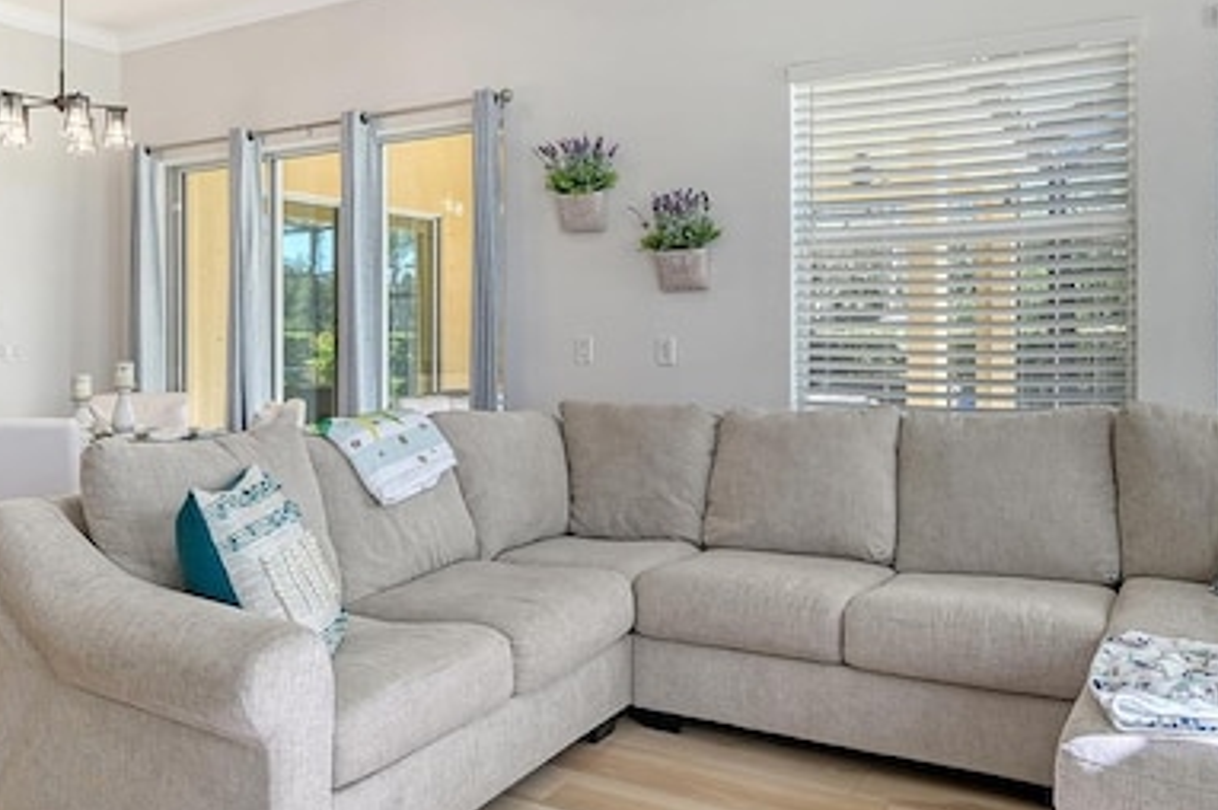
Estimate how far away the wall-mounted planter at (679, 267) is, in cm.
418.8
